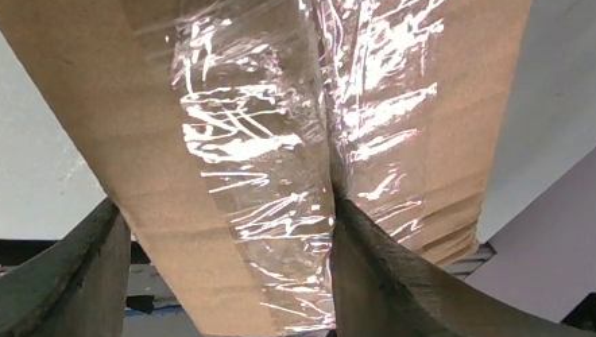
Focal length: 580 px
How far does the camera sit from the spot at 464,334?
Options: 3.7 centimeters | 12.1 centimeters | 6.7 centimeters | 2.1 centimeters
6.7 centimeters
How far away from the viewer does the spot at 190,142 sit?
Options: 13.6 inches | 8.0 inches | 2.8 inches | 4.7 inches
4.7 inches
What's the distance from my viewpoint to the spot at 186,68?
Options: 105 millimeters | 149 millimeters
105 millimeters
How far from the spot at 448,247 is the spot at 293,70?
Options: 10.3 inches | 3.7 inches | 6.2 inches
3.7 inches
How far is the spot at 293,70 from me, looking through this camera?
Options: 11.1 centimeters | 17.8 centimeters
11.1 centimeters
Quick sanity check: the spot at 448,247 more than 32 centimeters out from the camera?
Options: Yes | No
No
